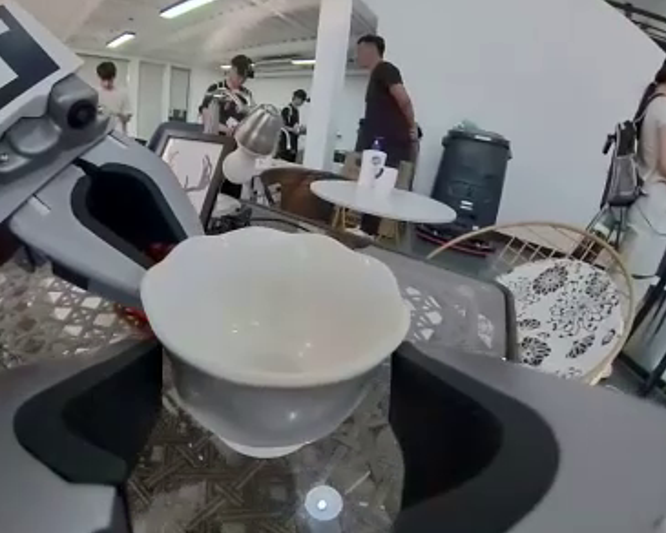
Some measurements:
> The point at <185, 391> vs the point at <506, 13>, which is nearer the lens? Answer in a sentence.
That would be the point at <185, 391>.
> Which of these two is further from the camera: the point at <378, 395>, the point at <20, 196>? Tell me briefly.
Farther: the point at <378, 395>
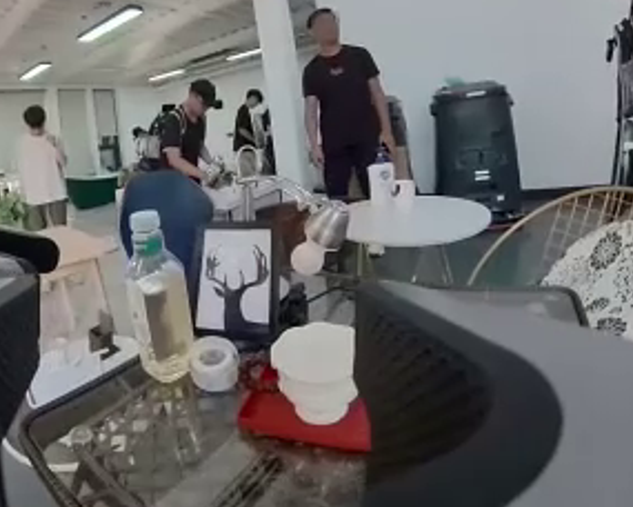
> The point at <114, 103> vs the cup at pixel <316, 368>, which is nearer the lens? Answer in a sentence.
That would be the cup at pixel <316, 368>.
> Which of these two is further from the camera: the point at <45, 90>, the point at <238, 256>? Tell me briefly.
Farther: the point at <45, 90>
